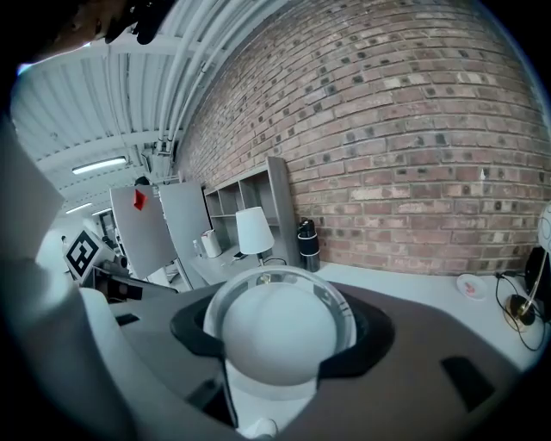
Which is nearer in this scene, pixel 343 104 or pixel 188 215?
pixel 343 104

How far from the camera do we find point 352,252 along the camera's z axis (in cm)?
55.2

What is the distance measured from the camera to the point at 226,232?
132.2cm

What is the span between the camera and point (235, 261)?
2.968 ft

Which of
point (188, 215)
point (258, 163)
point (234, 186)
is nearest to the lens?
point (258, 163)

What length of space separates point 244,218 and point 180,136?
301.0 cm

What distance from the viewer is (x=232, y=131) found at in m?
0.898

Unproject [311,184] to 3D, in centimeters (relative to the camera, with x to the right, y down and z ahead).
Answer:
(16.4, -16.5, 60.7)

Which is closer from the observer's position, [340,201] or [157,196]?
[340,201]

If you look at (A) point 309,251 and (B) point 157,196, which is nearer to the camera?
(A) point 309,251

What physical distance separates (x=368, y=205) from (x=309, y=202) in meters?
0.273

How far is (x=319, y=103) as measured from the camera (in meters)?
0.451

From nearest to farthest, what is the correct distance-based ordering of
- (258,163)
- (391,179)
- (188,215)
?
(391,179)
(258,163)
(188,215)

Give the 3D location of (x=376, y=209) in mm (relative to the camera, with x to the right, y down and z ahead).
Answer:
(392, -36, 441)

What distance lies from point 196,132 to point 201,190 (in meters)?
0.836

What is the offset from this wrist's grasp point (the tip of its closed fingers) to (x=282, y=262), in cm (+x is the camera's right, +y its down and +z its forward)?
(4.2, 21.9, 68.3)

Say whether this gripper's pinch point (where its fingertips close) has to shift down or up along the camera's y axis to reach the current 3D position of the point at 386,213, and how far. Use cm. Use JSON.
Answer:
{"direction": "up", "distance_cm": 7.5}

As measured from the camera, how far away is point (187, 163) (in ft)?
6.491

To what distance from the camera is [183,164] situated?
217.1 centimetres

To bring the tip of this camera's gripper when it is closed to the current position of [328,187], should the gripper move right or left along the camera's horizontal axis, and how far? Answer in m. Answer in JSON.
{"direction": "right", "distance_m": 0.237}

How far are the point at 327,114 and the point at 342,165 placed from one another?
0.239 metres

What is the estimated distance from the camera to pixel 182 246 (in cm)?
130.8

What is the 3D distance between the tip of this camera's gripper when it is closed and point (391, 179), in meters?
0.539

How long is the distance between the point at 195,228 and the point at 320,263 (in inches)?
57.60

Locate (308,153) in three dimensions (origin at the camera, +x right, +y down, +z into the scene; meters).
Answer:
(0.147, -0.306, 0.566)

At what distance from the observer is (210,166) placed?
4.304 ft

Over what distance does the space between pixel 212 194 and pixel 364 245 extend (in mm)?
1250
